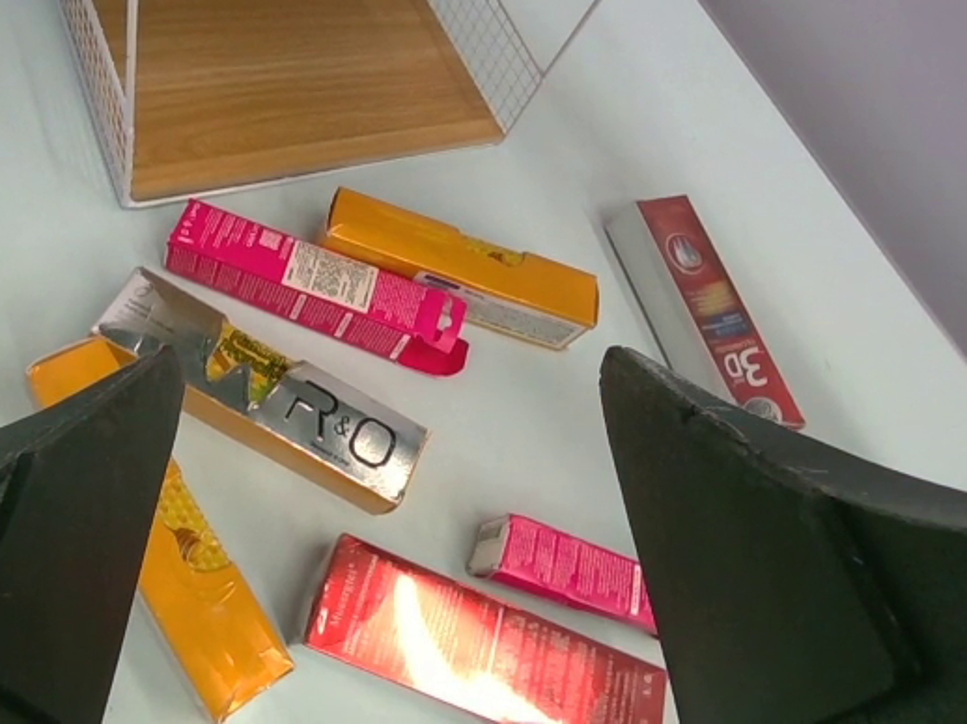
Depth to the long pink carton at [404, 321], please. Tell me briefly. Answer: 446 mm, roughly.
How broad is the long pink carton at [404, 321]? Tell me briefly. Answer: Something like 47 mm.
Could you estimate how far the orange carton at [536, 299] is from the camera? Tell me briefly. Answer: About 471 mm from the camera.
